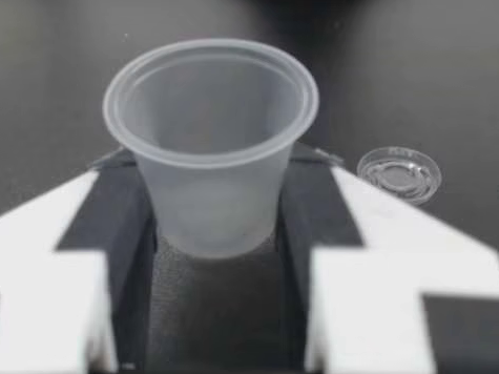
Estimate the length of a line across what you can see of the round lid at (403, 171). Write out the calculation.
Actual size ≈ 4.3 cm
Edge pixels: (366, 153), (437, 188)
Apparent size = √((437 - 366)² + (188 - 153)²) = 79 px
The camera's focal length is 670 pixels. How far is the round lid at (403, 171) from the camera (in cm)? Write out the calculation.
Depth = focal length · actual size / apparent size = 670 · 4.3 / 79 = 36.5 cm
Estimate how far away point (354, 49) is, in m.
0.46
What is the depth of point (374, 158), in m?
0.37
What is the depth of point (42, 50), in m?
0.50
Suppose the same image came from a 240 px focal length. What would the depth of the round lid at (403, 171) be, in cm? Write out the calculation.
Depth = focal length · actual size / apparent size = 240 · 4.3 / 79 = 13.1 cm
